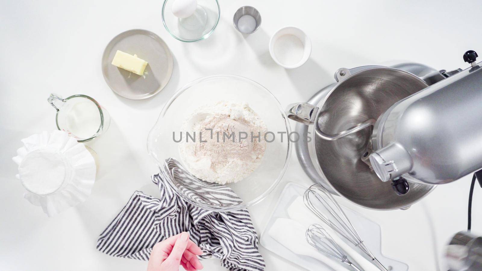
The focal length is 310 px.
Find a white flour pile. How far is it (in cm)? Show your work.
Pixel: (219, 144)
Opposite edges: (184, 164), (261, 120)
Span in pixels = sqrt((261 - 184)**2 + (164 - 120)**2) = 89 px
Real span ~ 16.4 cm
Depth = focal length * real span / span in pixels = 310 * 16.4 / 89 = 57.1 cm
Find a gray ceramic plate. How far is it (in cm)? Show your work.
Pixel: (144, 52)
Opposite edges: (119, 94), (157, 35)
Span in pixels = sqrt((157 - 119)**2 + (94 - 35)**2) = 70 px
Real span ~ 14.6 cm
Depth = focal length * real span / span in pixels = 310 * 14.6 / 70 = 64.7 cm
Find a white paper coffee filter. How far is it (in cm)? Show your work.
Pixel: (55, 171)
Opposite edges: (31, 135), (77, 203)
Span in pixels = sqrt((77 - 31)**2 + (203 - 135)**2) = 82 px
Real span ~ 14.1 cm
Depth = focal length * real span / span in pixels = 310 * 14.1 / 82 = 53.3 cm
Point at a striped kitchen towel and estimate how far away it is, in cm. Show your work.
Pixel: (183, 218)
Opposite edges: (117, 215), (256, 232)
Span in pixels = sqrt((256 - 117)**2 + (232 - 215)**2) = 140 px
Real span ~ 27.8 cm
Depth = focal length * real span / span in pixels = 310 * 27.8 / 140 = 61.6 cm
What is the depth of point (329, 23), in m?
0.662
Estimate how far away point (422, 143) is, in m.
0.389
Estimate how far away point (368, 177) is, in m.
0.559
